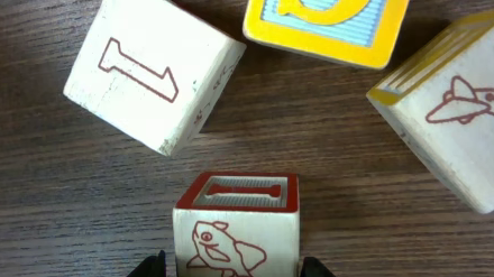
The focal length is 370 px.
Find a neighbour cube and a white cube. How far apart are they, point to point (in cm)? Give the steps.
Neighbour cube: at (237, 213), depth ~ 8.2 cm
White cube: at (157, 61), depth ~ 7.7 cm
Gap across the image ~ 3.7 cm
Depth gap = 8.2 - 7.7 = 0.5 cm
Straight-line distance = sqrt(gap across the image**2 + depth gap**2) = sqrt(3.7**2 + 0.5**2) = 3.7 cm
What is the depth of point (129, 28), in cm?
7.7
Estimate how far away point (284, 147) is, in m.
0.107
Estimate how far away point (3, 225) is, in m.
0.131
